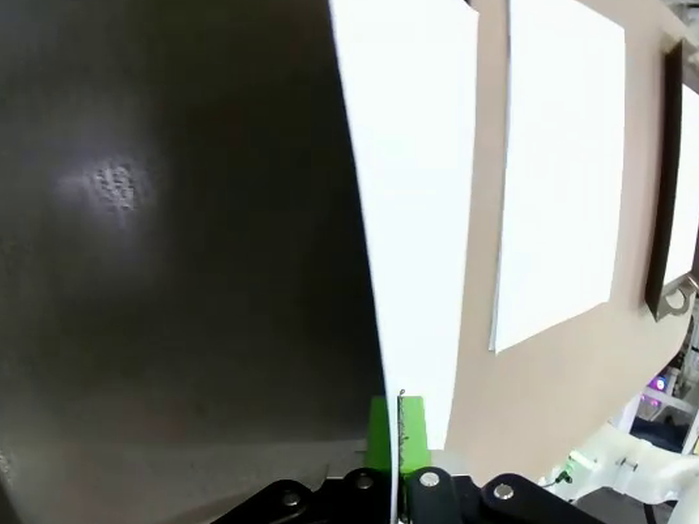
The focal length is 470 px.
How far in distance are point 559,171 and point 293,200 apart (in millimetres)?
249

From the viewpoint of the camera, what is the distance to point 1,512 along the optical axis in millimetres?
161

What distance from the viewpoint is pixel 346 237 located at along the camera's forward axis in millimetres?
252

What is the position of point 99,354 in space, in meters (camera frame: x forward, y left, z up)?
(0.188, 0.112, -0.041)

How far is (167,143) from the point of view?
0.616ft

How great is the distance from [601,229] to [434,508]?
1.405 feet

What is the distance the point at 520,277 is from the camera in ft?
1.187

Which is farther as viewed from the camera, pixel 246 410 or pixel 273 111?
pixel 246 410

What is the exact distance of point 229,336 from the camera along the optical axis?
0.738 feet

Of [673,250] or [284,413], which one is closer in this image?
[284,413]

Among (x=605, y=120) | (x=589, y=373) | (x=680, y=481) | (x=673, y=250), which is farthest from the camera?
(x=680, y=481)

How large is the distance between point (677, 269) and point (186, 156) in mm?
740

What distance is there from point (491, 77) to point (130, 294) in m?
0.259

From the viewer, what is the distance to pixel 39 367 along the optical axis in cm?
17.2

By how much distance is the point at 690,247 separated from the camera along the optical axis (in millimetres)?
657

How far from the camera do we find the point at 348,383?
10.87 inches

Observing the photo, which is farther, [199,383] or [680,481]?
[680,481]

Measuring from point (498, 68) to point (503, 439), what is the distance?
1.081 ft

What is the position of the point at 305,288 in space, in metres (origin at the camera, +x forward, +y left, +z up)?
(0.244, 0.023, -0.013)

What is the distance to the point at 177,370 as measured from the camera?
212 millimetres

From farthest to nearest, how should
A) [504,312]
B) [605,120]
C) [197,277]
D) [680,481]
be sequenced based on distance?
[680,481], [605,120], [504,312], [197,277]

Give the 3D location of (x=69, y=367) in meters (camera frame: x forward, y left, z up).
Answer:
(0.181, 0.125, -0.046)

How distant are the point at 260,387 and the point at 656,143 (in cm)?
54.4
